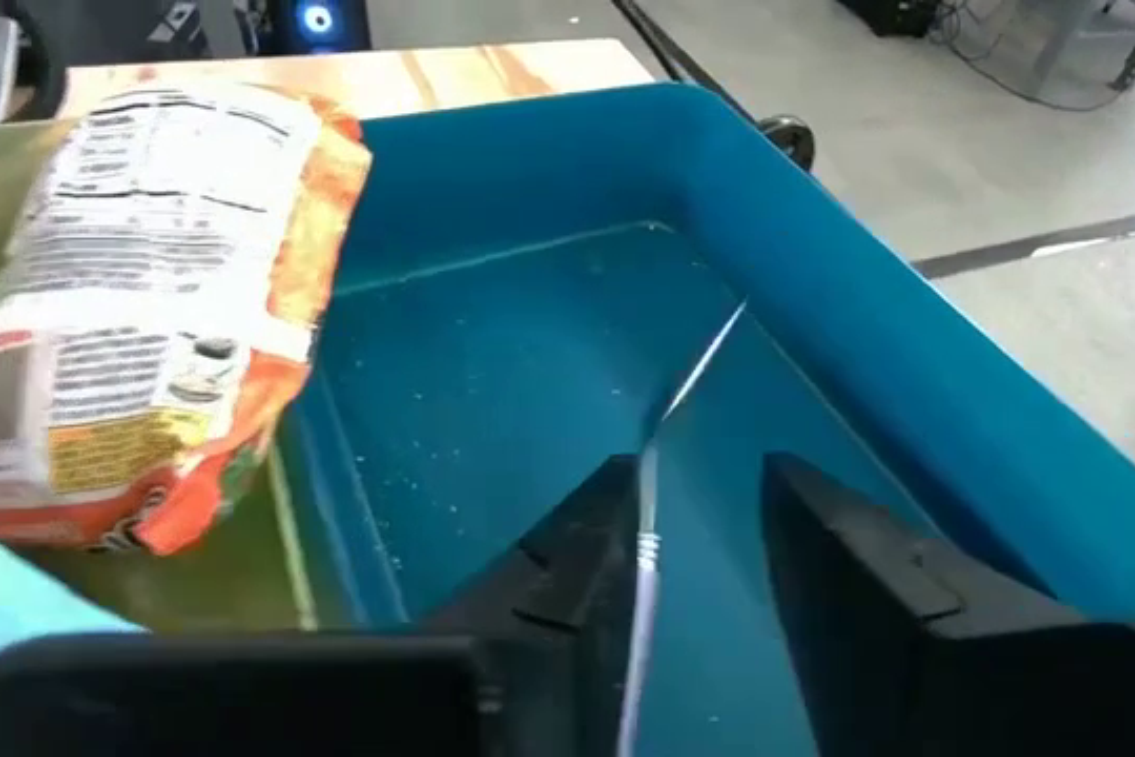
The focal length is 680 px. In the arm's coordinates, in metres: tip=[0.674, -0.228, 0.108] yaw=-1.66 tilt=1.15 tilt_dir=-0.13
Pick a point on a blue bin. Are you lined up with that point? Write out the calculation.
Blue bin: at (906, 335)
Going straight down, the gripper lands at: (654, 715)
Offset right in the image ≈ 0.082 m
Offset up in the image ≈ 0.108 m
Image right, in the arm's axes = (cos(yaw), sin(yaw)) = (cos(-1.66), sin(-1.66)) = (-0.089, -0.996)
Image up, in the arm's axes = (-sin(yaw), cos(yaw)) = (0.996, -0.089)
Move = offset right × image right + offset up × image up = 0.082 × (-0.089, -0.996) + 0.108 × (0.996, -0.089) = (0.100, -0.091) m
New position = tip + move = (0.674, -0.228) + (0.100, -0.091) = (0.774, -0.319) m
Distance to move = √(0.100² + (-0.091)²) = 0.135 m
Lined up (within 0.02 m)? 0.135 ≥ 0.02, so no
